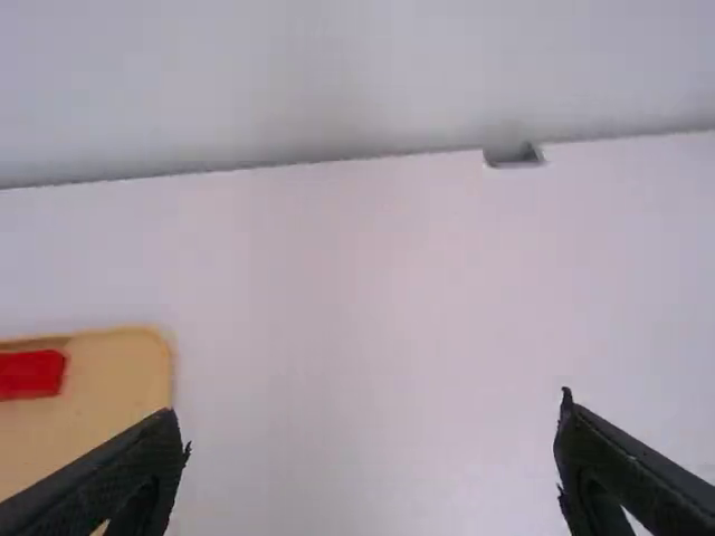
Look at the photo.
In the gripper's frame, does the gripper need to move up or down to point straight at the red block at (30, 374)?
down
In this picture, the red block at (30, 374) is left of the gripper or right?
left
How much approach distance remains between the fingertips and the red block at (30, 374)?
186 mm
